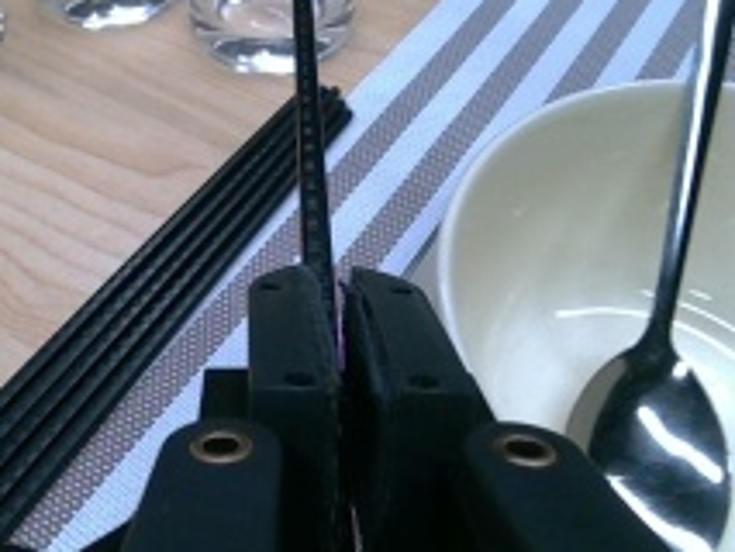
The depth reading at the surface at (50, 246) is 22.6 cm.
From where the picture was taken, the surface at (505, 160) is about 17.1 cm away.
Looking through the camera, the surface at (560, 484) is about 6.9 cm away.
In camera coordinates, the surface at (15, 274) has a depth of 21.8 cm.
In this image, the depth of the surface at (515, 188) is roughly 18.2 cm.
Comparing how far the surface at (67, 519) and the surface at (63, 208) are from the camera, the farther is the surface at (63, 208).
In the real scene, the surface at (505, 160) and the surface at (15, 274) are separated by 14.7 cm, point to point.
